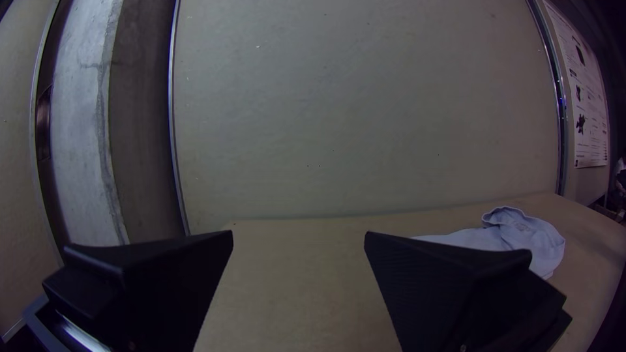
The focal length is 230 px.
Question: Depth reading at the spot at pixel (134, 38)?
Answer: Around 39.8 cm.

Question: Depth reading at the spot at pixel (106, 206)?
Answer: Around 40.1 cm.

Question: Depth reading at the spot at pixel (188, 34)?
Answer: Around 51.7 cm.

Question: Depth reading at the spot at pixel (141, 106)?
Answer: Around 47.8 cm.

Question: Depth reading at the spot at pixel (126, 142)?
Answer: Around 43.7 cm.

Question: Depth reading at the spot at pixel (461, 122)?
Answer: Around 50.1 cm.

